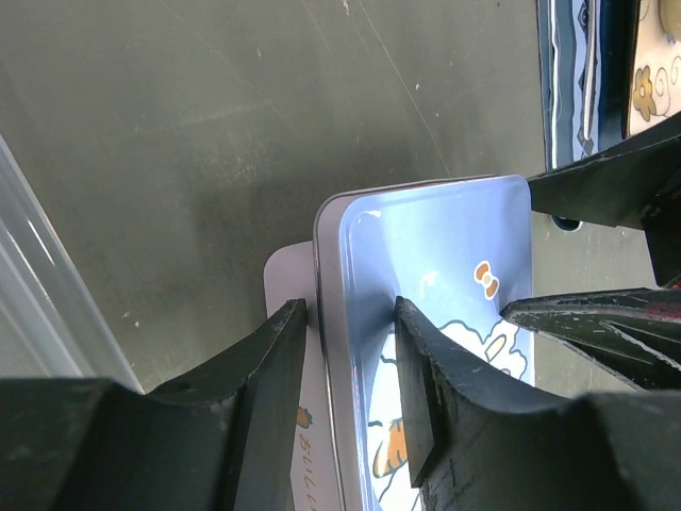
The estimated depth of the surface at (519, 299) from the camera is 19.9 centimetres.
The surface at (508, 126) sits 26.5 centimetres from the camera.
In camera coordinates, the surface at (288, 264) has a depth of 16.0 centimetres.
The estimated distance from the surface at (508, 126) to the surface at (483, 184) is 11.8 centimetres.
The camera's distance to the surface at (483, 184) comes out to 17.2 centimetres.
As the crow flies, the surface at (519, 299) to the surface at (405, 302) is 8.9 centimetres.
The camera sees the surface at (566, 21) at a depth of 28.4 centimetres.
